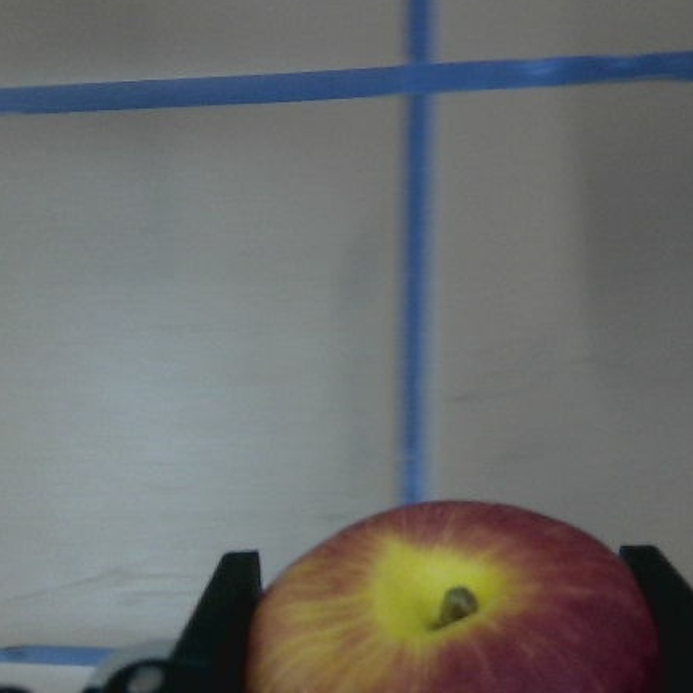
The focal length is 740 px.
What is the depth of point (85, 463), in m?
0.309
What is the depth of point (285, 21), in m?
0.266
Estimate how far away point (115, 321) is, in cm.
29.5
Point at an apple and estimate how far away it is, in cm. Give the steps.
Position in the image: (433, 596)
Edge pixels: (262, 596), (642, 596)
Size in the image = 642 - 262 = 380 px
Real size ~ 7.0 cm
Depth = focal length * real size / size in the image = 740 * 7.0 / 380 = 13.6 cm
